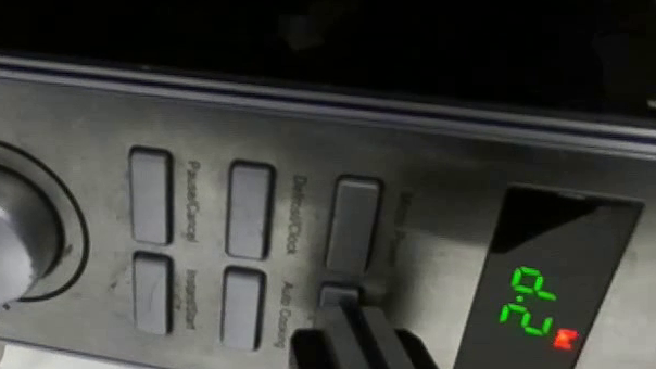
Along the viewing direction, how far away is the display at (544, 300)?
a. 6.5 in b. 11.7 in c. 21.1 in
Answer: a
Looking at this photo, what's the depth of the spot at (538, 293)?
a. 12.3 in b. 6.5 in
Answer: b
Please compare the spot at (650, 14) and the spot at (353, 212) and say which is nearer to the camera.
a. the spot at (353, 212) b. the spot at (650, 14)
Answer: b
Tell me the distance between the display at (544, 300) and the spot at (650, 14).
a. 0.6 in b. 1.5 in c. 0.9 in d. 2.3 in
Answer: d
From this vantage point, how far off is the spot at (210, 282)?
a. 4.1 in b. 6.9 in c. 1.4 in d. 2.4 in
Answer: b
